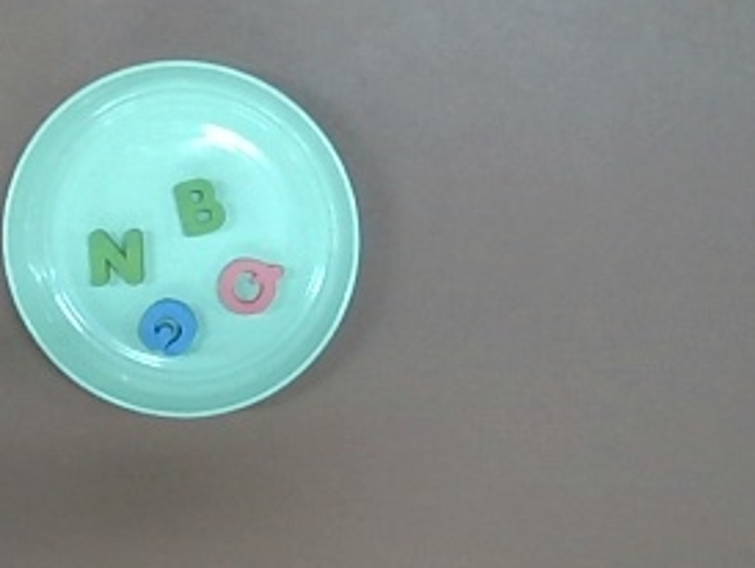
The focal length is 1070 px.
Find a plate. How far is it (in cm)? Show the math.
Location: (183, 208)
Edge pixels: (4, 238), (359, 238)
Size in the image = 359 - 4 = 355 px
True size ~ 19.8 cm
Depth = focal length * true size / size in the image = 1070 * 19.8 / 355 = 59.7 cm
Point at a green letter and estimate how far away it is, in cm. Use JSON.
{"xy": [108, 257], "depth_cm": 61.4}
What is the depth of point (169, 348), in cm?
62.0
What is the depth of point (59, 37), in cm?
59.9
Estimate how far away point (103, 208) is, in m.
0.611
